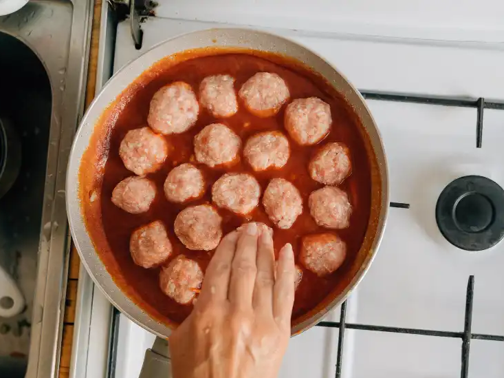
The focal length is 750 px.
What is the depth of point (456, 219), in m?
0.67
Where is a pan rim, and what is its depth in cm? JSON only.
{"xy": [203, 44], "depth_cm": 64.4}
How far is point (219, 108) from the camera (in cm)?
65.1
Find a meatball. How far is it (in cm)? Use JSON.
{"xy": [173, 109], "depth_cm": 64.2}
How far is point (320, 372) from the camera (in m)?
0.68
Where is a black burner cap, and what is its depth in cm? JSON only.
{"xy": [473, 213], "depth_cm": 66.9}
